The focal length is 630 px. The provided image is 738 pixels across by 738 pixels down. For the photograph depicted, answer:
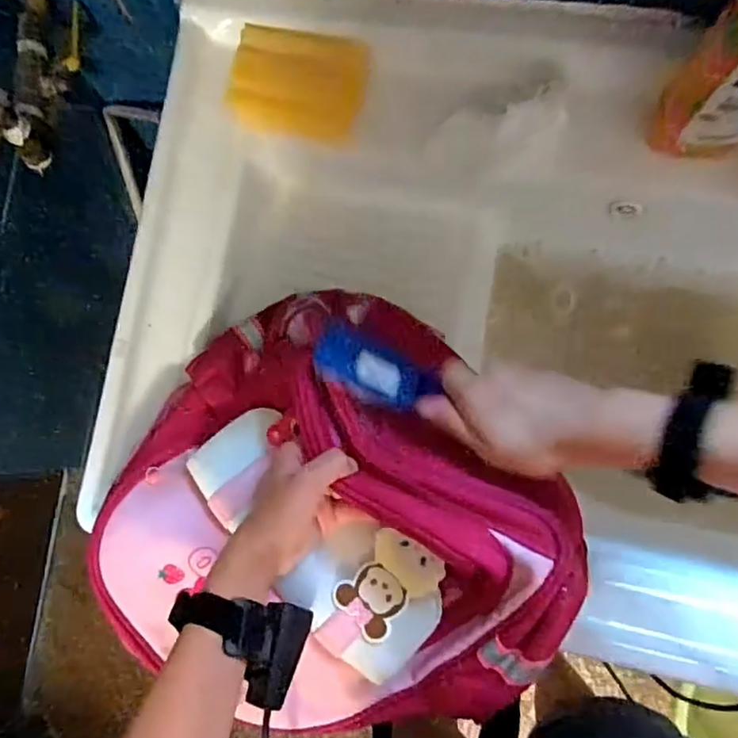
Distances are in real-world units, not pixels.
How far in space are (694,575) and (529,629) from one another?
0.20 metres

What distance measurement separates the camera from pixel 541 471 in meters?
0.40

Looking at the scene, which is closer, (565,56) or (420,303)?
(565,56)

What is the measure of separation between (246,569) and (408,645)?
0.427 feet

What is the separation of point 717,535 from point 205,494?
0.47 m

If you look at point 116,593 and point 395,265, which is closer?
point 116,593

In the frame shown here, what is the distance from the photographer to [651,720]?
2.033 feet

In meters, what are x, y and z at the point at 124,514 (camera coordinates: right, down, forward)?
(-0.194, 0.115, 0.473)

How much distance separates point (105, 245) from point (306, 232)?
0.844 ft

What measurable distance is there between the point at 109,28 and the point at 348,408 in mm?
453

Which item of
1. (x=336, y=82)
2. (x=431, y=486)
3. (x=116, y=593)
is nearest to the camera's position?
(x=431, y=486)

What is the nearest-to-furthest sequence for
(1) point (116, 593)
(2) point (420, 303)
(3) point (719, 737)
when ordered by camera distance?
(1) point (116, 593) < (2) point (420, 303) < (3) point (719, 737)

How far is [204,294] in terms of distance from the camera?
0.56m

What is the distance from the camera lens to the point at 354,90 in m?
0.59

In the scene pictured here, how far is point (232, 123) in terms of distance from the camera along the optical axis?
0.56 meters

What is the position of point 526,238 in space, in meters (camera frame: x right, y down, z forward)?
(0.153, -0.126, 0.645)

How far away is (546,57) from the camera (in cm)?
55.0

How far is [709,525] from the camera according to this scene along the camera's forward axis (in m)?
0.60

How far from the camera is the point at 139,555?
1.538 feet

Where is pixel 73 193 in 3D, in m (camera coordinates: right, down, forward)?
(-0.320, -0.189, 0.669)

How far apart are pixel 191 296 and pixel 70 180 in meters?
0.24

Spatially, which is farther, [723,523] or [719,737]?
[719,737]

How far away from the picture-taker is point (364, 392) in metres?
0.46
